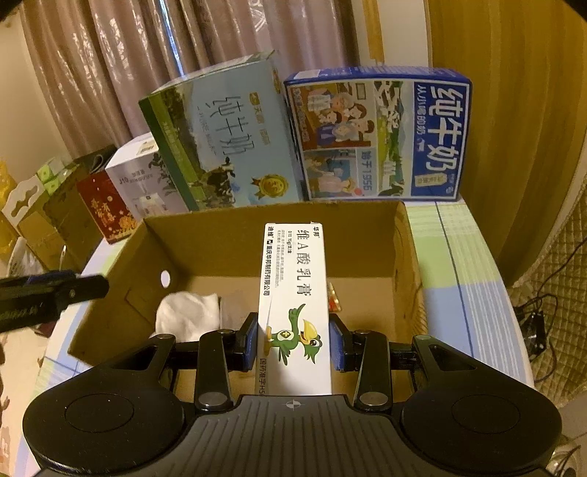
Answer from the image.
(1) how about the long white ointment carton at column 294, row 294, is it farther than 4 inches from the camera
(Y/N)
Solution: Y
(2) Find out if the green milk carton at column 220, row 139 is farther than 24 inches from the camera
(Y/N)
Solution: N
(3) How far is the open cardboard box at column 238, row 251 located from the green milk carton at column 220, row 139? Measure in inches.
Solution: 6.6 inches
(4) Give me the depth of the open cardboard box at column 238, row 251. Measure in inches.
Solution: 14.2 inches
(5) the spot at pixel column 472, row 172 further from lens than the crumpled white cloth at column 189, row 319
(Y/N)
Solution: Y
(6) Estimate the depth separation of the spot at pixel column 89, row 156 relative to the spot at pixel column 465, row 427. Measure in inches.
Solution: 47.5 inches
(7) Depth of the blue milk carton at column 378, row 136 from the viewer? Measure in inches.
Solution: 15.1 inches
